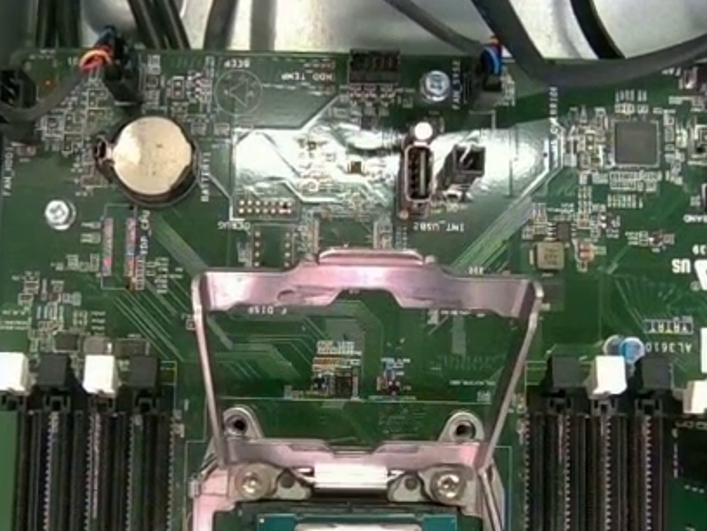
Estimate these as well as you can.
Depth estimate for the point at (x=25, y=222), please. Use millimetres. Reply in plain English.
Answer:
The z-distance from the camera to the point at (x=25, y=222) is 171 millimetres.
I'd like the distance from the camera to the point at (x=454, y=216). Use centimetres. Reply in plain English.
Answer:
From the lens, the point at (x=454, y=216) is about 17.8 centimetres away.
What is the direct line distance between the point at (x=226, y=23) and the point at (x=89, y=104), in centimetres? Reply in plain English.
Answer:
The point at (x=226, y=23) and the point at (x=89, y=104) sit about 4.7 centimetres from each other.
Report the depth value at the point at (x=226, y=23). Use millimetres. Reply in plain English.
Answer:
The z-distance from the camera to the point at (x=226, y=23) is 199 millimetres.
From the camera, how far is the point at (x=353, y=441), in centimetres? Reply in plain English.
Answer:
In camera coordinates, the point at (x=353, y=441) has a depth of 16.5 centimetres.
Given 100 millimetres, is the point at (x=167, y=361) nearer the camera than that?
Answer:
no
